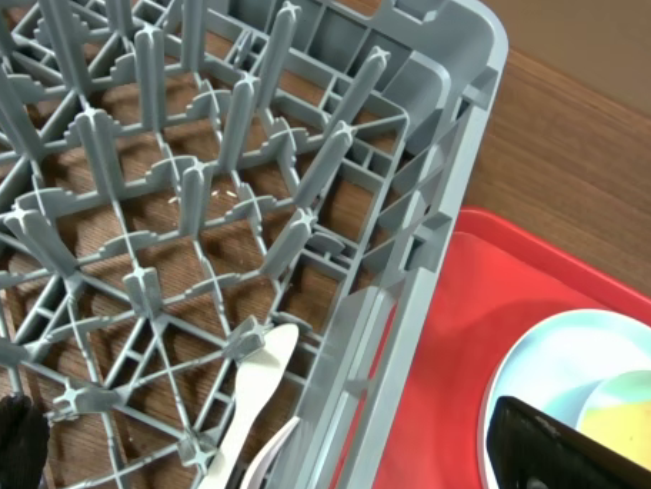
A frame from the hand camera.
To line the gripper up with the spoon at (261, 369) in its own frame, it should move 0.3 centimetres to the left and 8.3 centimetres down.
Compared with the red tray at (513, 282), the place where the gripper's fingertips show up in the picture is lower.
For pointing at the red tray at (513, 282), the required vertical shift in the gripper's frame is down.
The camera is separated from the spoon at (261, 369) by 23.6 centimetres.
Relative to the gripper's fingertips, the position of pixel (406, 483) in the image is lower.
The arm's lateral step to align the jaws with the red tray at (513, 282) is 17.3 centimetres to the right.
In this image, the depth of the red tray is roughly 32.5 centimetres.
